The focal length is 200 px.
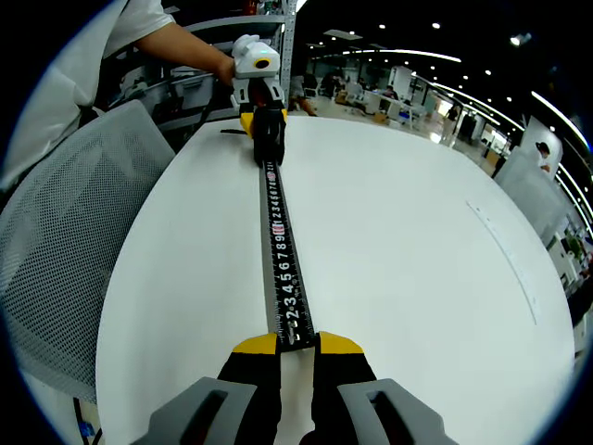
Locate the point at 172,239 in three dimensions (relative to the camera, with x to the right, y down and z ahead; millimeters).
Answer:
(-133, 5, 175)

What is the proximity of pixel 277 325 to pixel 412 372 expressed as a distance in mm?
108

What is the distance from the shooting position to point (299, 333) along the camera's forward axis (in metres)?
0.113

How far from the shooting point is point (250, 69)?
240 millimetres

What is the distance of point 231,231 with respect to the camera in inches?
7.55

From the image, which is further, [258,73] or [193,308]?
[258,73]

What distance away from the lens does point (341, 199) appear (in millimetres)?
245

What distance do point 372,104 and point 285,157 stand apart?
4.827m

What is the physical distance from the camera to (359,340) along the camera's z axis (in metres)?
0.123

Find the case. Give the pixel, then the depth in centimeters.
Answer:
(267, 130), 25.9 centimeters

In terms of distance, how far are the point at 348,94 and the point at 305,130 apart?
5027 mm

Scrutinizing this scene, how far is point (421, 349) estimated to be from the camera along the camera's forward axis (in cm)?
11.4

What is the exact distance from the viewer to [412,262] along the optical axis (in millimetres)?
178

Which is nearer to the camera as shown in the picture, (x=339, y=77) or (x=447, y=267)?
(x=447, y=267)

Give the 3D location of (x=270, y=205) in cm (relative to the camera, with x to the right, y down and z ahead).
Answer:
(-3.2, -3.1, 20.7)

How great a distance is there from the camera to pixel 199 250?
0.556ft

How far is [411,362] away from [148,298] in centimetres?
21.8

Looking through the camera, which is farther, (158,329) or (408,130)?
(408,130)

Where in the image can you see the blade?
[281, 260]
